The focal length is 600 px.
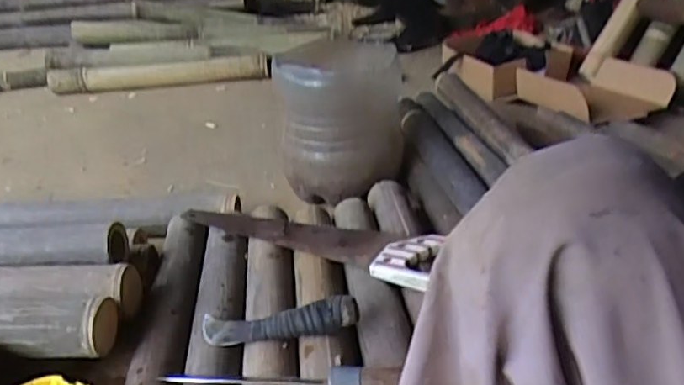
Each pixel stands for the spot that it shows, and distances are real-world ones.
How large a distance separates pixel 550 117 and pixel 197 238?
716 millimetres

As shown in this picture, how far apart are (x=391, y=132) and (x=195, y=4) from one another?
142.0 cm

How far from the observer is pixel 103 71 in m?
1.951

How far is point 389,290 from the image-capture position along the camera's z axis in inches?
31.91

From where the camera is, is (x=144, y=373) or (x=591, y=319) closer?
(x=591, y=319)

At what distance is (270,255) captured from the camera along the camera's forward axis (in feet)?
2.988

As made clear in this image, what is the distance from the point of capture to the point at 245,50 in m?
1.908

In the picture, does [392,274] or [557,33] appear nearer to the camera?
[392,274]

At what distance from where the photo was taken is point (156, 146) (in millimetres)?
1551

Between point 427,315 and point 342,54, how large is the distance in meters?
0.775

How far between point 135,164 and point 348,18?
99.3 cm

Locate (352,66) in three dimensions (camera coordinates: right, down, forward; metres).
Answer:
(0.017, -0.208, 1.004)

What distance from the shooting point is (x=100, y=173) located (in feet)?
4.648

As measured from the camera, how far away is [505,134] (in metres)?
1.035

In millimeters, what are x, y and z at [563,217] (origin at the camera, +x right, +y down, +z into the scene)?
(90, 10, 245)

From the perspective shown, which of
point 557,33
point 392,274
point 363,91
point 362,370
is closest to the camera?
point 362,370

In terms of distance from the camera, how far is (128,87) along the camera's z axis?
1883mm

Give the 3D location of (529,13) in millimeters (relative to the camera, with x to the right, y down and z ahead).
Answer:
(527, -504, 1702)

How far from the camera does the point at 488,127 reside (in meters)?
1.077

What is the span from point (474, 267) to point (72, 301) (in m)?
0.625

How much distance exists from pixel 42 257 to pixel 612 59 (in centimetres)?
123.4

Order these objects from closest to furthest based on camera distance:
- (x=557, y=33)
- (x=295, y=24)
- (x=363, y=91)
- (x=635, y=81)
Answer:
(x=363, y=91), (x=635, y=81), (x=557, y=33), (x=295, y=24)

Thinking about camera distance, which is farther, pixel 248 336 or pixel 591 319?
pixel 248 336
